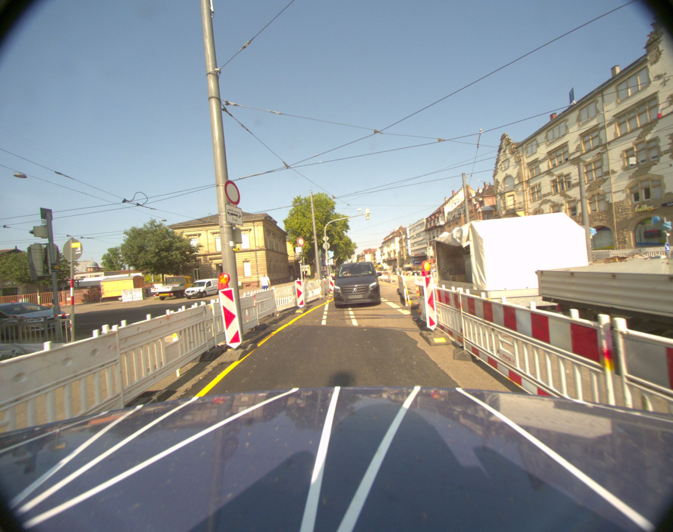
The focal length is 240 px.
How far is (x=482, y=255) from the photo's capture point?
17.5ft

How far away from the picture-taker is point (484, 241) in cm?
538

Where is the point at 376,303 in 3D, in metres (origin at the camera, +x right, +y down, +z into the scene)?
(1.66, 1.52, 10.22)

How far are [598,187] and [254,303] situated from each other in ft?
128

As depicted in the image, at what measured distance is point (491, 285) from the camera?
5223 millimetres

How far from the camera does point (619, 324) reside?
2.65m

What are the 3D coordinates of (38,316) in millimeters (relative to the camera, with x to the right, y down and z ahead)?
(-12932, 2045, 10204)

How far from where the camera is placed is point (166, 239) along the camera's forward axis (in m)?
27.7

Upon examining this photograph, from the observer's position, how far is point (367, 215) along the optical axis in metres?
19.8

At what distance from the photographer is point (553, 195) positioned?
32426mm

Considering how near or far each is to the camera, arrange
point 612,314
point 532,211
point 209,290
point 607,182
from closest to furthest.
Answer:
1. point 612,314
2. point 209,290
3. point 607,182
4. point 532,211

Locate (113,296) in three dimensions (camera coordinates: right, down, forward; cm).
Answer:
(-2797, 350, 2941)

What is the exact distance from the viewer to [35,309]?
1085cm

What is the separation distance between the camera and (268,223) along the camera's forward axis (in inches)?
1401

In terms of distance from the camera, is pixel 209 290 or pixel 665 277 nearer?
pixel 665 277

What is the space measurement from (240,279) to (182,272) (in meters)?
6.98

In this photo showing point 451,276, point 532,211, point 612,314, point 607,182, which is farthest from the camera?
point 532,211

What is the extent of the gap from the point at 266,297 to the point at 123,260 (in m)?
26.0

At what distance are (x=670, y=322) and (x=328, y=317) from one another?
7437mm

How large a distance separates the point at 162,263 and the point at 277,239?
17958mm

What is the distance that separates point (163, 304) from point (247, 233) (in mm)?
14901

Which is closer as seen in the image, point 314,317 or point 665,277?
point 665,277

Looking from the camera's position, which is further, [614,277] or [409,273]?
[409,273]
